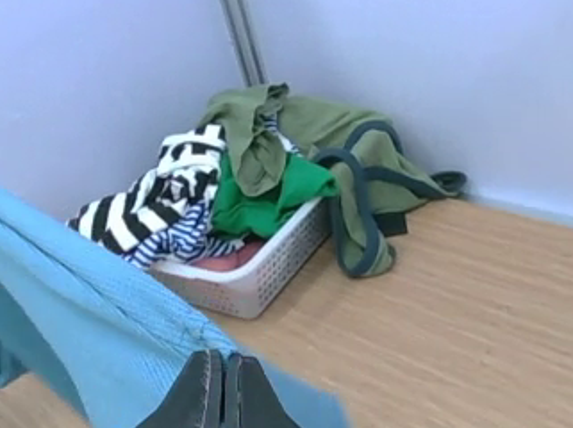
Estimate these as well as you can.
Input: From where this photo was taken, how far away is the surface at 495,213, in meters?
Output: Somewhere near 0.914m.
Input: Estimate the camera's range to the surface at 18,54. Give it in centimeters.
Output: It's about 87.4cm away.
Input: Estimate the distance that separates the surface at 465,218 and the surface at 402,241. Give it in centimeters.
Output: Around 8.6cm, point to point.
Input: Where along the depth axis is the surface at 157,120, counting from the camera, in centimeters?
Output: It's about 104.8cm away.
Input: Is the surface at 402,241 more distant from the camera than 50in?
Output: nope
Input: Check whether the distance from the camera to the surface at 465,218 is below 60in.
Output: yep
